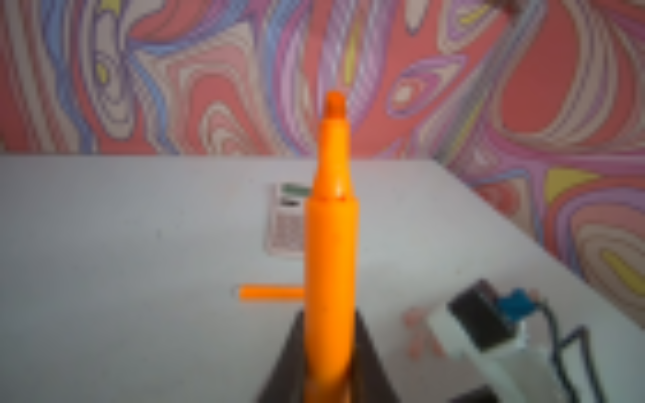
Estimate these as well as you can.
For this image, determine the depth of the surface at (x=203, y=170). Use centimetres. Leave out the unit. 46.5
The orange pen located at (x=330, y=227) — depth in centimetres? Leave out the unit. 6.3
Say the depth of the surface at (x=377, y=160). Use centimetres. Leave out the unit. 70.1
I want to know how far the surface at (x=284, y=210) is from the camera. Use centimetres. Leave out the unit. 40.2
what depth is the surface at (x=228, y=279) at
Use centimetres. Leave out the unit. 30.9
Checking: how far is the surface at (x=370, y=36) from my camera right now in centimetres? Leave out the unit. 52.9
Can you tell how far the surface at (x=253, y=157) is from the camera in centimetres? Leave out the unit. 58.0
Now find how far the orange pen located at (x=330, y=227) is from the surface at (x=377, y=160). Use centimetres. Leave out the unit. 66.8
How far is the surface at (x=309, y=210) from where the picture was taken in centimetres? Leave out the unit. 6.5
